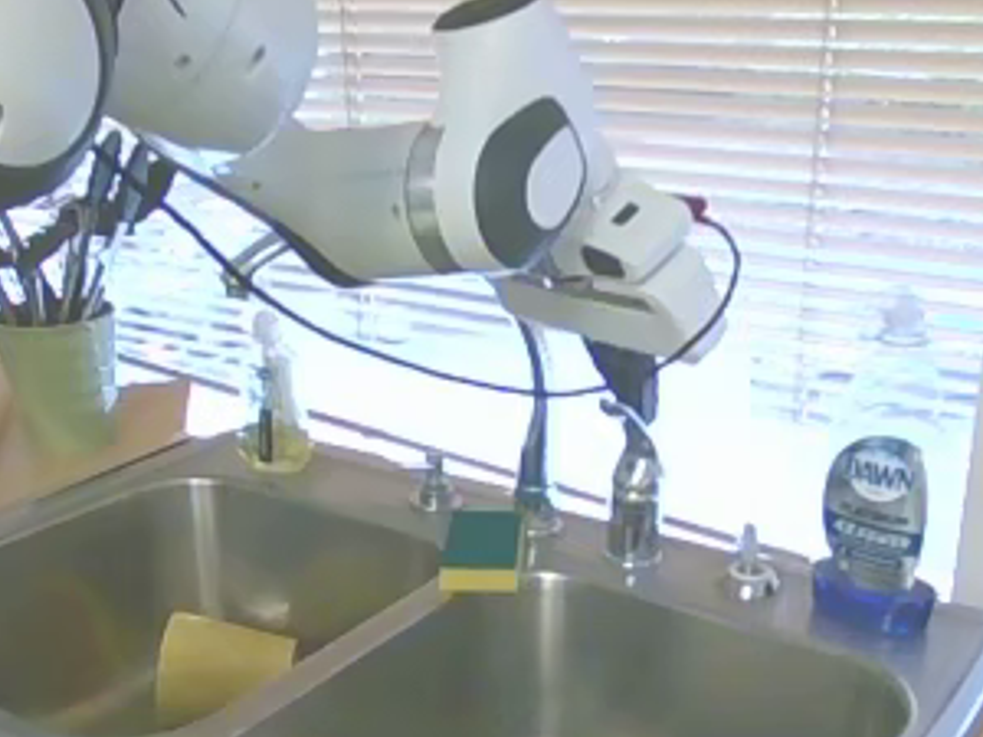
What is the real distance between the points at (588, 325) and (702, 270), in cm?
10.9
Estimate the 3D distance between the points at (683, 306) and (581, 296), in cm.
9.5
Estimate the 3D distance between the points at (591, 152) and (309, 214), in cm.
18.5
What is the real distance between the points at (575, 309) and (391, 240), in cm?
19.5
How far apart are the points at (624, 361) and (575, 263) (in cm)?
11.6
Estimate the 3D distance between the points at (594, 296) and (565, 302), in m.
0.035
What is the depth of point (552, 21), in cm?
76.4
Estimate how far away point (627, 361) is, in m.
0.929
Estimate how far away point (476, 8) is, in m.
0.759
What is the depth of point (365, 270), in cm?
79.0
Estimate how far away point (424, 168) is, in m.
0.733
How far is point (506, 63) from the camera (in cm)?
74.3
